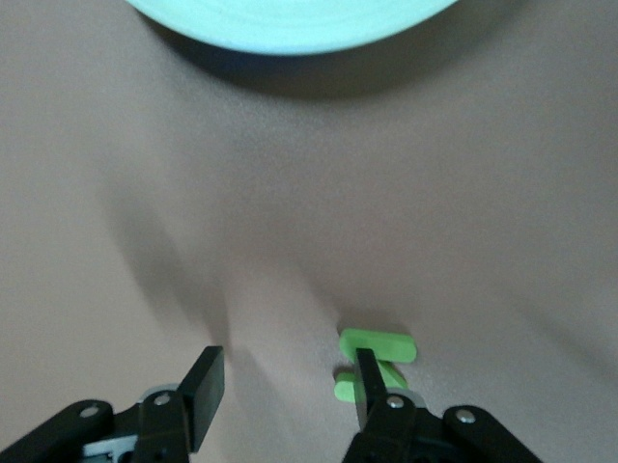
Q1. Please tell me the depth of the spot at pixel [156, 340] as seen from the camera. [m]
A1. 0.171m

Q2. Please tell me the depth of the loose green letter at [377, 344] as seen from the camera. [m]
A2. 0.152m

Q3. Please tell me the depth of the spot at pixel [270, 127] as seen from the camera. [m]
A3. 0.154m

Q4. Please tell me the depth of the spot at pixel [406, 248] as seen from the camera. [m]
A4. 0.153m

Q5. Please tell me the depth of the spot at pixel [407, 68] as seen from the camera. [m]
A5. 0.146m

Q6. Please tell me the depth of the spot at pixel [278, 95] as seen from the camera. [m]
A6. 0.153m

